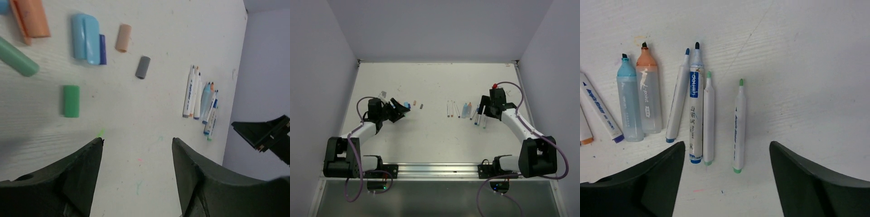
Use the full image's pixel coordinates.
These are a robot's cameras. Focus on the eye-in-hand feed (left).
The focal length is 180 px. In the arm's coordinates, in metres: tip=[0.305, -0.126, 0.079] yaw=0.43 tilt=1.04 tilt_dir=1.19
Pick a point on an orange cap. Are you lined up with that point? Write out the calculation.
Orange cap: pixel (29, 18)
Where the gripper would land, going straight down: (87, 123)
Error right in the picture ~ -0.053 m
Error up in the picture ~ 0.090 m
Picture right, in the arm's axes = (cos(yaw), sin(yaw)) = (cos(0.43), sin(0.43)) = (0.909, 0.417)
Picture up, in the arm's axes = (-sin(yaw), cos(yaw)) = (-0.417, 0.909)
Move = error right * picture right + error up * picture up = -0.053 * (0.909, 0.417) + 0.090 * (-0.417, 0.909) = (-0.086, 0.060) m
New position = tip + move = (0.305, -0.126) + (-0.086, 0.060) = (0.219, -0.066) m
Length of the move = sqrt((-0.086)**2 + 0.060**2) = 0.105 m
Lined up (within 0.02 m)? 0.105 >= 0.02, so no
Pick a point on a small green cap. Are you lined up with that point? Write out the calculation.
Small green cap: pixel (71, 101)
Where the gripper would land, going straight down: (87, 123)
Error right in the picture ~ -0.022 m
Error up in the picture ~ 0.029 m
Picture right, in the arm's axes = (cos(yaw), sin(yaw)) = (cos(0.43), sin(0.43)) = (0.909, 0.417)
Picture up, in the arm's axes = (-sin(yaw), cos(yaw)) = (-0.417, 0.909)
Move = error right * picture right + error up * picture up = -0.022 * (0.909, 0.417) + 0.029 * (-0.417, 0.909) = (-0.032, 0.017) m
New position = tip + move = (0.305, -0.126) + (-0.032, 0.017) = (0.273, -0.109) m
Length of the move = sqrt((-0.032)**2 + 0.017**2) = 0.036 m
Lined up (within 0.02 m)? 0.036 >= 0.02, so no
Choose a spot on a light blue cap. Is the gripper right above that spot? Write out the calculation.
Light blue cap: pixel (85, 38)
Where the gripper would land, going straight down: (87, 123)
Error right in the picture ~ -0.009 m
Error up in the picture ~ 0.084 m
Picture right, in the arm's axes = (cos(yaw), sin(yaw)) = (cos(0.43), sin(0.43)) = (0.909, 0.417)
Picture up, in the arm's axes = (-sin(yaw), cos(yaw)) = (-0.417, 0.909)
Move = error right * picture right + error up * picture up = -0.009 * (0.909, 0.417) + 0.084 * (-0.417, 0.909) = (-0.043, 0.073) m
New position = tip + move = (0.305, -0.126) + (-0.043, 0.073) = (0.262, -0.053) m
Length of the move = sqrt((-0.043)**2 + 0.073**2) = 0.085 m
Lined up (within 0.02 m)? 0.085 >= 0.02, so no
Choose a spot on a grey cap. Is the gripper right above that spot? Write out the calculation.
Grey cap: pixel (143, 66)
Where the gripper would land, going straight down: (87, 123)
Error right in the picture ~ 0.085 m
Error up in the picture ~ 0.062 m
Picture right, in the arm's axes = (cos(yaw), sin(yaw)) = (cos(0.43), sin(0.43)) = (0.909, 0.417)
Picture up, in the arm's axes = (-sin(yaw), cos(yaw)) = (-0.417, 0.909)
Move = error right * picture right + error up * picture up = 0.085 * (0.909, 0.417) + 0.062 * (-0.417, 0.909) = (0.051, 0.092) m
New position = tip + move = (0.305, -0.126) + (0.051, 0.092) = (0.356, -0.034) m
Length of the move = sqrt(0.051**2 + 0.092**2) = 0.105 m
Lined up (within 0.02 m)? 0.105 >= 0.02, so no
